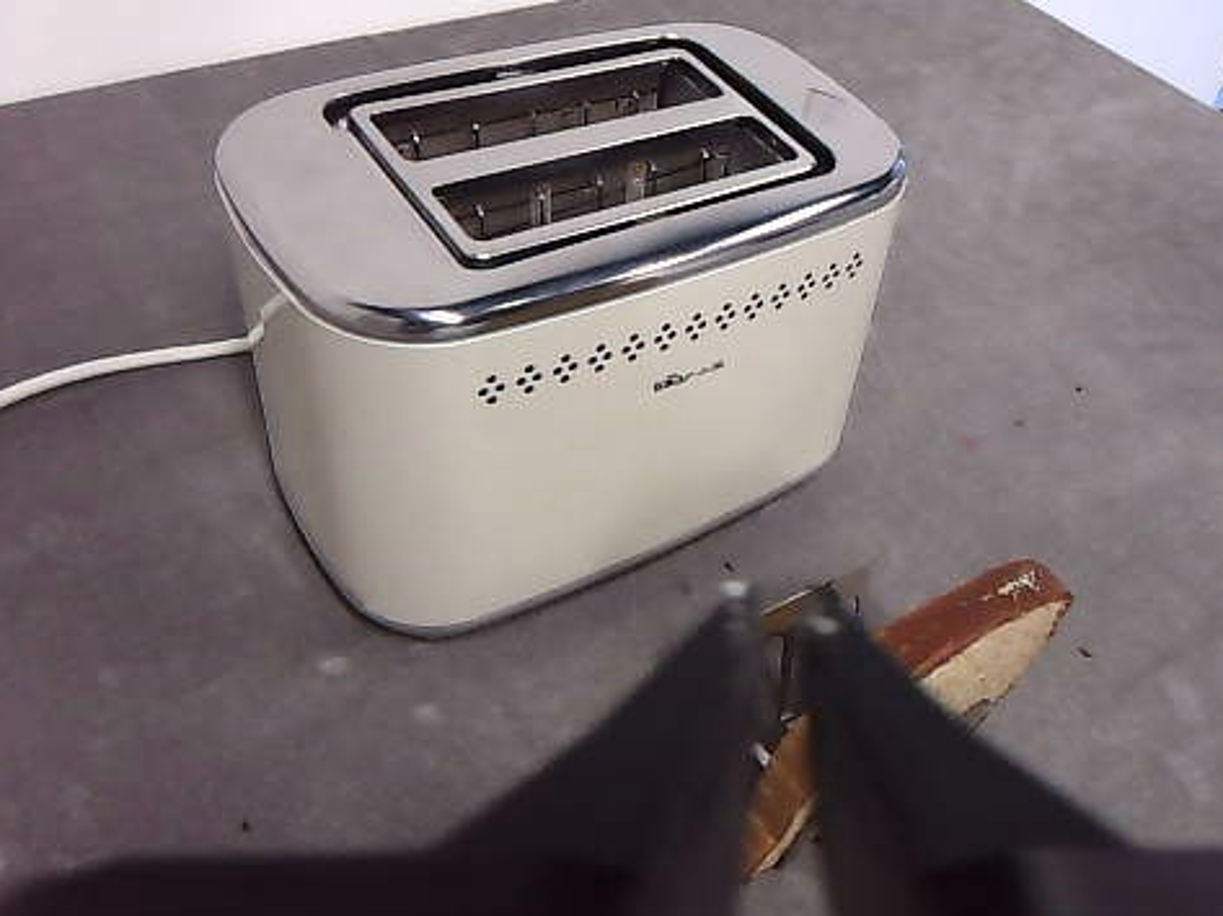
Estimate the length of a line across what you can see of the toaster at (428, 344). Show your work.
Real size ≈ 22.1 cm
Edge pixels: (374, 73), (484, 621)
Size in pixels = √((484 - 374)² + (621 - 73)²) = 559 px
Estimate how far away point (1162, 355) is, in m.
0.706
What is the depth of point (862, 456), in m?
0.603
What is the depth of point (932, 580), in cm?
55.0
